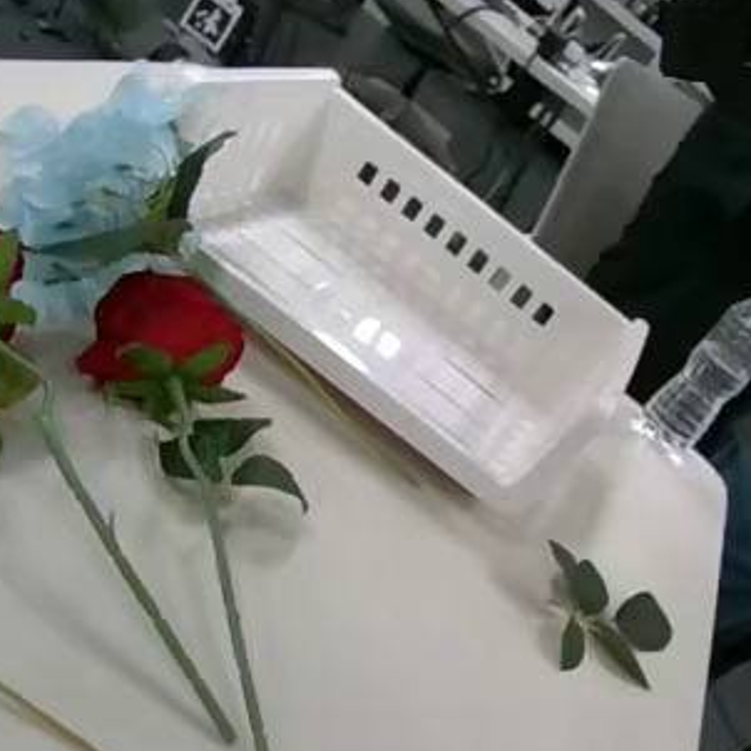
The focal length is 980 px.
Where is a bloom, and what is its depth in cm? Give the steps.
Location: (172, 314)
Edges: (98, 328), (239, 328)
Apparent size = 239 - 98 = 141 px
True size ≈ 7.5 cm
Depth = focal length · true size / apparent size = 980 · 7.5 / 141 = 52.1 cm
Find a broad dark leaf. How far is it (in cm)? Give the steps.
Location: (645, 625)
Edges: (628, 599), (661, 649)
Apparent size = √((661 - 628)² + (649 - 599)²) = 60 px
True size ≈ 4.5 cm
Depth = focal length · true size / apparent size = 980 · 4.5 / 60 = 73.5 cm
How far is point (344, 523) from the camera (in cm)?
60.0
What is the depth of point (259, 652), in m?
0.480
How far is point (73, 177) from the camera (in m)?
0.532
